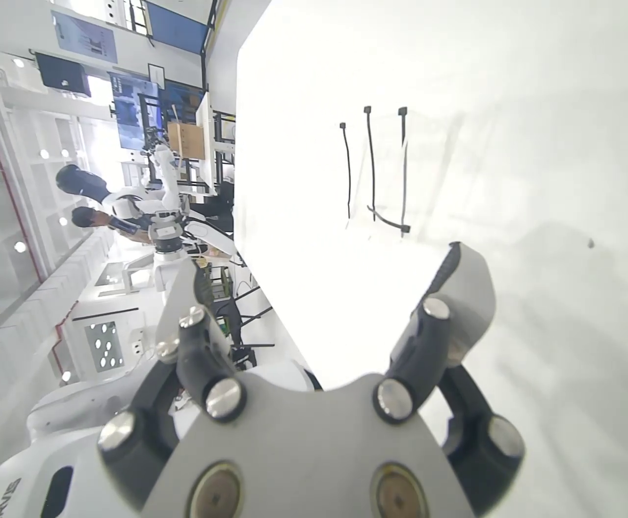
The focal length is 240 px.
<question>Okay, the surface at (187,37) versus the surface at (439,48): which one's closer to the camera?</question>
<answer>surface at (439,48)</answer>
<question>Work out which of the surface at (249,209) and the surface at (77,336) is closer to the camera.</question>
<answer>surface at (249,209)</answer>
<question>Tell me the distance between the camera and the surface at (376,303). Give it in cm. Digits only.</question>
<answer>23</answer>
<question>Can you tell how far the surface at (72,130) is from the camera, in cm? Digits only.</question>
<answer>394</answer>
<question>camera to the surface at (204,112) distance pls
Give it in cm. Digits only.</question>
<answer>151</answer>
